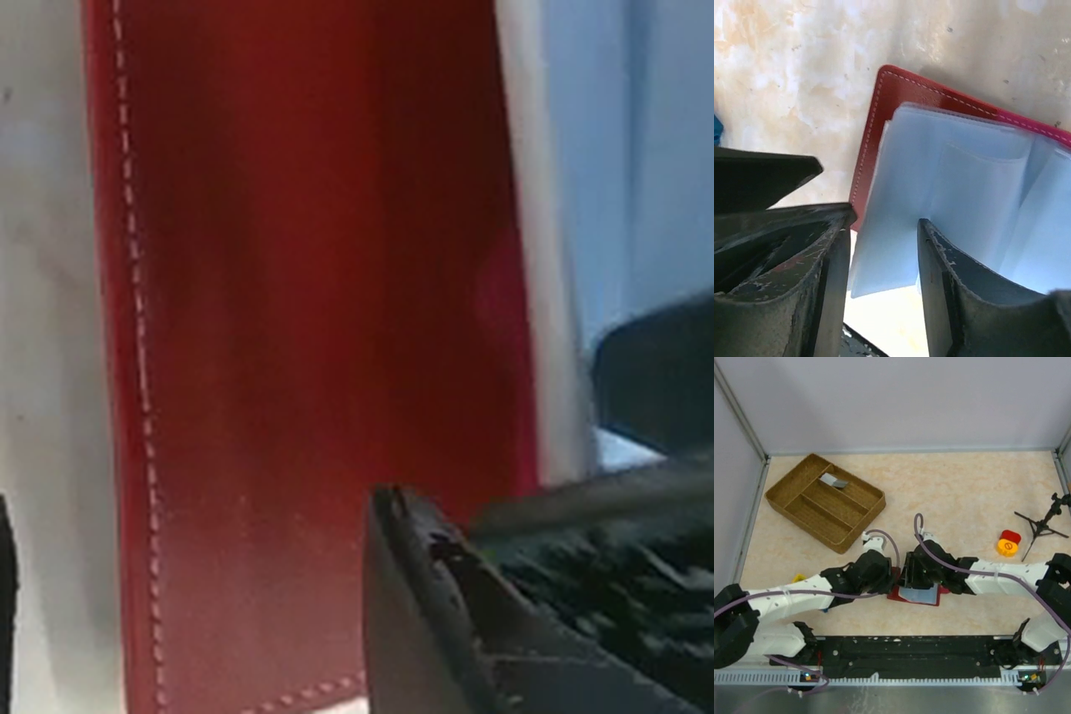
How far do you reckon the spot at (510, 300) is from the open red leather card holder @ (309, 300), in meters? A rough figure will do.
0.03
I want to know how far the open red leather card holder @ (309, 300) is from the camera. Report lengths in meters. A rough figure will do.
0.19
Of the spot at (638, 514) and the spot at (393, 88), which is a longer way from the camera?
spot at (393, 88)
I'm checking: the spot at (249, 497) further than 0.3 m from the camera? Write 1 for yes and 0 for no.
0
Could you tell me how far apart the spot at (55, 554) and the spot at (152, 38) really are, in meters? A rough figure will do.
0.07
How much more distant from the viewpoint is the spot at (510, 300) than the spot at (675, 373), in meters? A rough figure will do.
0.03
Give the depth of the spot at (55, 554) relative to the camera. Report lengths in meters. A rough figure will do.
0.18
